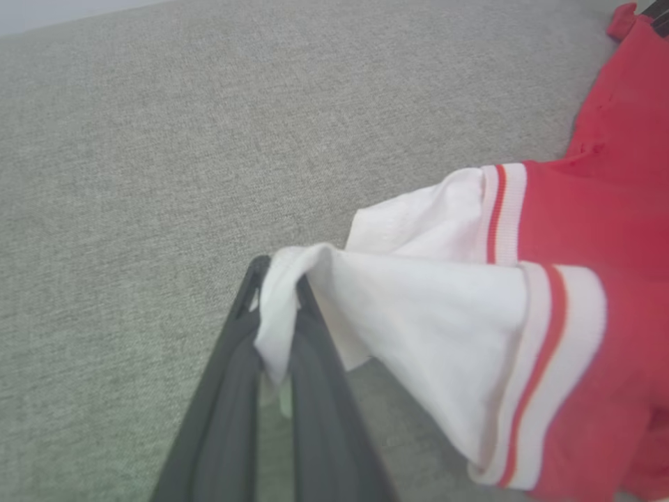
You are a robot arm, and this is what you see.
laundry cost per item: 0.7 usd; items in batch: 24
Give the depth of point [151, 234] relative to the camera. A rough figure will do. 14 cm
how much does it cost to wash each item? it costs 0.7 usd per item.
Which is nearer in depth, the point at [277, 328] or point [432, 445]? The point at [277, 328]
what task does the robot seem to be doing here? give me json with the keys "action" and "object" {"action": "gripping or handling fabric", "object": "red and white garment-like item"}
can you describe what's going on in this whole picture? a dark two-fingered gripper is at the bottom, right up against a piece of white fabric. the fabric is part of a red and white item with striped bands, and it's lying on a plain grey-green textured surface.
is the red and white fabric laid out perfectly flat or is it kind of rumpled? it's kind of rumpled, with folds in it.
